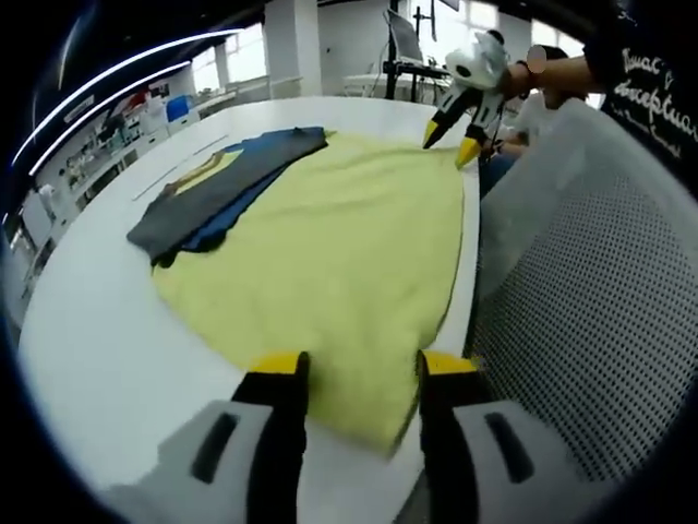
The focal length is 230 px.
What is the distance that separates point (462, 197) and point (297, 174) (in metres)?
0.200

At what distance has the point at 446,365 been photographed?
9.6 centimetres

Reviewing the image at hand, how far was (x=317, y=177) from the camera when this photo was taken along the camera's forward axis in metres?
0.260

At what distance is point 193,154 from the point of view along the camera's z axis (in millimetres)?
404

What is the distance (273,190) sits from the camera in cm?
24.5

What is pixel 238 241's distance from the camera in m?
0.190

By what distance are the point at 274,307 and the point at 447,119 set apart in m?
0.339

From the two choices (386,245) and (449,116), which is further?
(449,116)

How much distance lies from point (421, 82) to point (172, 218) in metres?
1.983

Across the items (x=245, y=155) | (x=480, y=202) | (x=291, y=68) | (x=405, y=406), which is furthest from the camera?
(x=291, y=68)

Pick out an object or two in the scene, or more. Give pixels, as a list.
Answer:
- white worktop [87,328]
- grey mesh chair [579,328]

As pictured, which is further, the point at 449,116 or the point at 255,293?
the point at 449,116

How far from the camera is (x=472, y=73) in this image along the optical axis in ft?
0.648

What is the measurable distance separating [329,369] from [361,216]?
13.6cm

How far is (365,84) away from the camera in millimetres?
1817

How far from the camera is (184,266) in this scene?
0.553ft

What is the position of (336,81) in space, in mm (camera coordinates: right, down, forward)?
(-519, -3898, 4021)

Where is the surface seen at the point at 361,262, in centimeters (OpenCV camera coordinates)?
(0.1, 0.4, 17.3)
